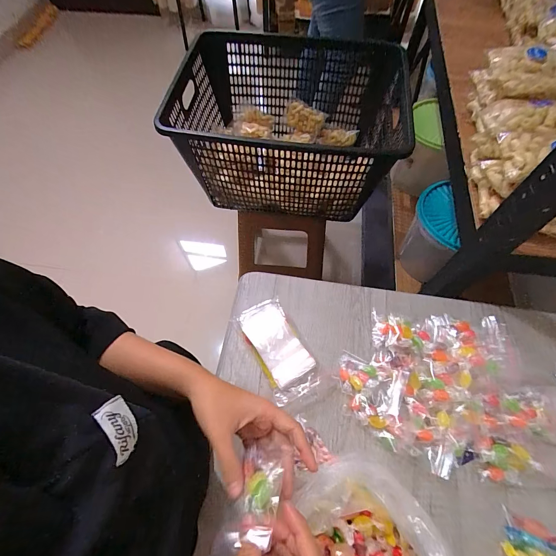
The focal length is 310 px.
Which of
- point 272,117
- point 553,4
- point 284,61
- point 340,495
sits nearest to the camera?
point 340,495

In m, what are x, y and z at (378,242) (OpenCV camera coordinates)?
(0.502, -0.178, 1.523)

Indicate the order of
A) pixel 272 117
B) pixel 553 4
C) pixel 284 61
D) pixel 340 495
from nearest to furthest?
pixel 340 495
pixel 553 4
pixel 284 61
pixel 272 117

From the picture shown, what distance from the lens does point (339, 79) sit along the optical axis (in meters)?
0.908

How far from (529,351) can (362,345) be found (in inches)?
9.34

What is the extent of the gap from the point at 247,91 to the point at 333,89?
0.275 m

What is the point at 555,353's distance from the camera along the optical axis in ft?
1.470

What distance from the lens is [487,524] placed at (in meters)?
0.371

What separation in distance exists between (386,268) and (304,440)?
4.624 feet

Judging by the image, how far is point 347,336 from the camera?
18.90 inches

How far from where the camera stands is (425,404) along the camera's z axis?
1.321 ft

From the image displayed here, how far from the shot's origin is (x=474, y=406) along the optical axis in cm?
39.4

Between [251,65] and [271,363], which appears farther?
[251,65]

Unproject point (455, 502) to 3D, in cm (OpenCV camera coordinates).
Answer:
(22.0, 28.0, 38.0)

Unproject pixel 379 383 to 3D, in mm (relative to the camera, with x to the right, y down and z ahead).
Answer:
(139, 146, 420)

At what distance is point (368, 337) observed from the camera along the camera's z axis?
474 mm

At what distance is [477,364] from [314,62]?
0.883 metres

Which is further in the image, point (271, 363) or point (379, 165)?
point (379, 165)

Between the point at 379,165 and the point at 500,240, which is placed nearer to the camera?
the point at 500,240

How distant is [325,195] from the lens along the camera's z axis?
79.6 centimetres

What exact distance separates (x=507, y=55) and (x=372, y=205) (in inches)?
35.93

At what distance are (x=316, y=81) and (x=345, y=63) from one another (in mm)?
102

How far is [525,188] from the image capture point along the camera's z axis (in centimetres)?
36.5
